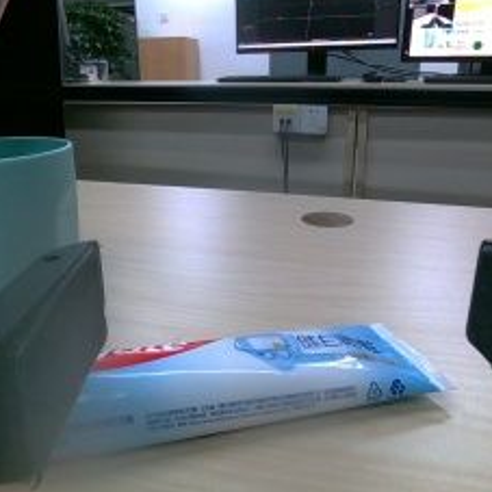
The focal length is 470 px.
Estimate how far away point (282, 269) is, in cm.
34.1
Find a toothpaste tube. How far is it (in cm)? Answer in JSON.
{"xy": [167, 393], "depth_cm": 17.3}
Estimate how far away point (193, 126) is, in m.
1.550
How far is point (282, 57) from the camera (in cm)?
203.7
